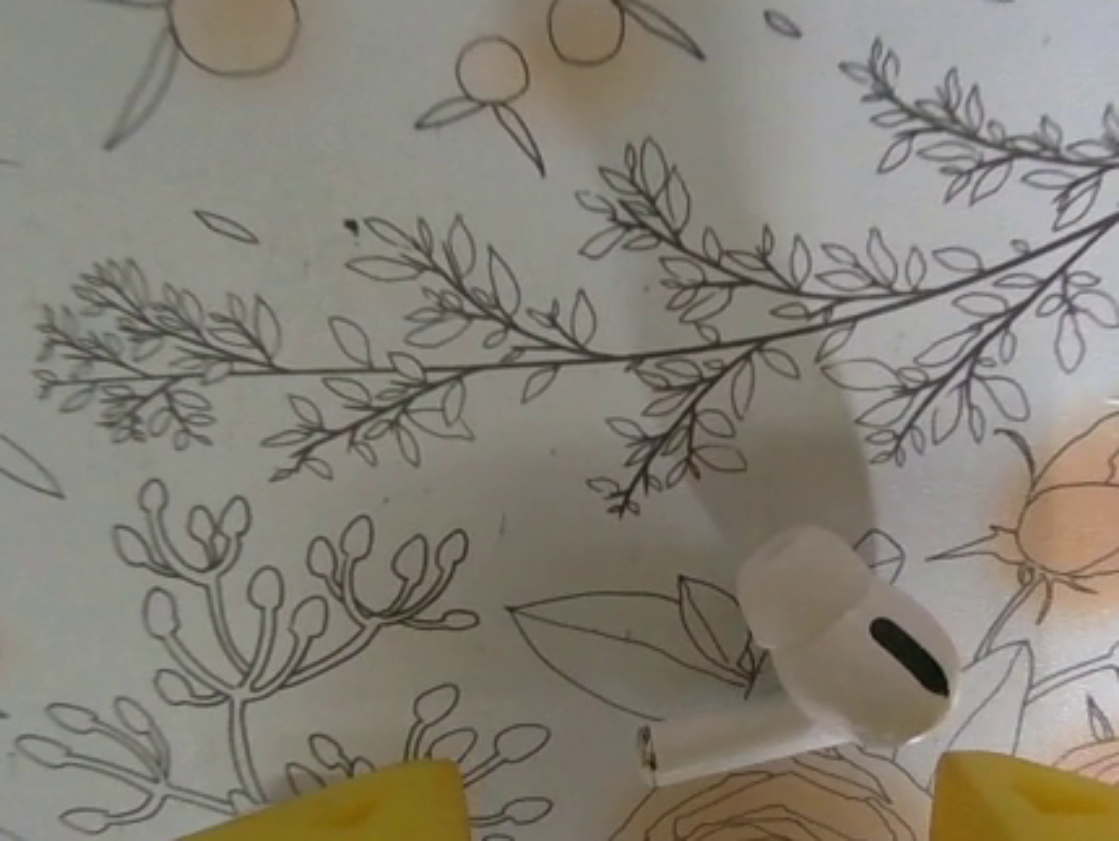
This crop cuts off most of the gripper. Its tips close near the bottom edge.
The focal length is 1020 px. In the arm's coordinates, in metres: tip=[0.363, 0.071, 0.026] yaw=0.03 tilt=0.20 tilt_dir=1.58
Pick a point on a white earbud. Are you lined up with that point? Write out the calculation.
White earbud: at (865, 660)
Going straight down, the gripper lands at: (699, 724)
Offset right in the picture ≈ 0.015 m
Offset up in the picture ≈ 0.013 m
Picture right, in the arm's axes = (cos(yaw), sin(yaw)) = (cos(0.03), sin(0.03)) = (1.000, 0.030)
Picture up, in the arm's axes = (-sin(yaw), cos(yaw)) = (-0.030, 1.000)
Move = offset right × picture right + offset up × picture up = 0.015 × (1.000, 0.030) + 0.013 × (-0.030, 1.000) = (0.015, 0.013) m
Goal = tip + move = (0.363, 0.071) + (0.015, 0.013) = (0.378, 0.084) m
Length of the move = √(0.015² + 0.013²) = 0.01985 m
Lined up (within 0.02 m)? 0.01985 < 0.02, so yes
